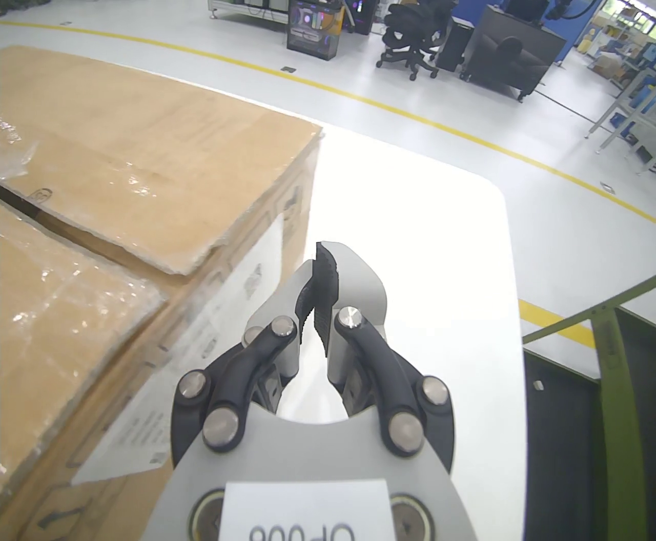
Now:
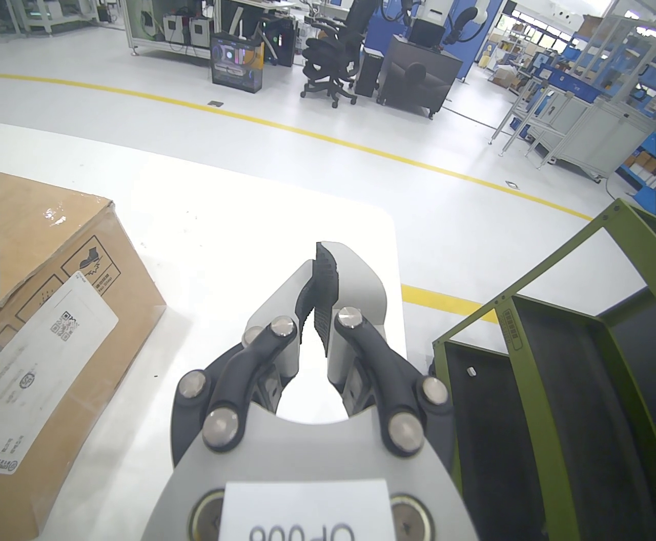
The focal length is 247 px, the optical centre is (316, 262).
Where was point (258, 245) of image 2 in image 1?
[352, 196]
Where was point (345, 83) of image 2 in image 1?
[426, 54]
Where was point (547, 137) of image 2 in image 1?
[652, 140]
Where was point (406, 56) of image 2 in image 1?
[501, 28]
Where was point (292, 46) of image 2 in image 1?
[372, 14]
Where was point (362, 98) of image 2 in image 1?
[443, 72]
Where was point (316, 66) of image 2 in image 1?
[398, 34]
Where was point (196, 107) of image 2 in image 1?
[267, 71]
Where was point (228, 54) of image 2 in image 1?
[306, 18]
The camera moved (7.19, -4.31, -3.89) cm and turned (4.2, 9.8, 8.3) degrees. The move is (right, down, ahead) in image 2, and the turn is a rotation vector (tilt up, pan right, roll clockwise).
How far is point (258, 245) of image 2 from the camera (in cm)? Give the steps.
Match in image 1: (352, 196)
Lens distortion: small
Corrected for the turn = (352, 196) rotated by (-4.2, -9.8, -8.3) degrees = (301, 214)
Disparity in x = 301 - 258 = 43 px
Pixels from centre = 301 - 316 = -15 px
Depth = (focal length × move right - pixels from centre × move ahead) / disparity = (247 × 7.19 - (-15) × (-3.89)) / 43 = (1775.93 - 58.35) / 43 = 1717.58 / 43 = 39.9 cm
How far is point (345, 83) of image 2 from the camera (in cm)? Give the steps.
Match in image 1: (426, 54)
Lens distortion: too large to triangulate
Depth ≈ 287.6 cm
